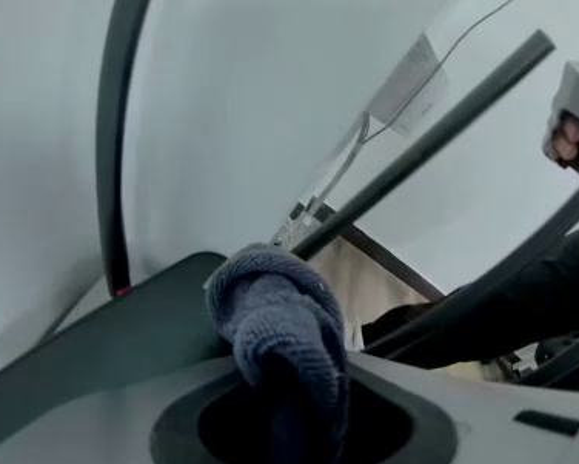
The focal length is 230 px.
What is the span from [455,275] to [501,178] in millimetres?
523

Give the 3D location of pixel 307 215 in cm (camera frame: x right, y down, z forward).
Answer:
(4.2, -4.1, 55.0)

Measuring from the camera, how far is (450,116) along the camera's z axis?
0.07 meters

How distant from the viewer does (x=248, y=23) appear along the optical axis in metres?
0.07

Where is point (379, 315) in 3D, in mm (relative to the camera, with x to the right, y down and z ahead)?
(360, 334, 863)

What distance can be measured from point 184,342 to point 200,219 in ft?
0.23

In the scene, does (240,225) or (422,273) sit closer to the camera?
(240,225)

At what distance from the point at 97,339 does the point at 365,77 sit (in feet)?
0.50

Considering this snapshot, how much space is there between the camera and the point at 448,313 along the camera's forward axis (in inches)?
3.91

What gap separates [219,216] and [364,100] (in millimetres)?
94

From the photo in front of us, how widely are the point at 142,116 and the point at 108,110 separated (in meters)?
0.05

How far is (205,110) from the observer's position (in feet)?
0.32

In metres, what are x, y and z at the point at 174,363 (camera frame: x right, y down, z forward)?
(-0.052, 0.059, 0.091)

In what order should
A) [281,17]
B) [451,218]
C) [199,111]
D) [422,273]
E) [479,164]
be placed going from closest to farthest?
1. [281,17]
2. [199,111]
3. [479,164]
4. [451,218]
5. [422,273]

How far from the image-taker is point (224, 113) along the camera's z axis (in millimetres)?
97

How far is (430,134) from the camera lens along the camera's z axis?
7.8 cm

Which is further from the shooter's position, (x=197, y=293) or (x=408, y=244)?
(x=408, y=244)

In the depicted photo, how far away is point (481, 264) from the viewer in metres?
0.95

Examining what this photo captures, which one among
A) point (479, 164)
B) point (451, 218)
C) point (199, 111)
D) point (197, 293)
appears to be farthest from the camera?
point (451, 218)

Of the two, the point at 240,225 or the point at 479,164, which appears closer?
the point at 240,225

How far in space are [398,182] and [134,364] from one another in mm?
138

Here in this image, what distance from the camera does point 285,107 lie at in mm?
88

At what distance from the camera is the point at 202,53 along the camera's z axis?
8.4cm
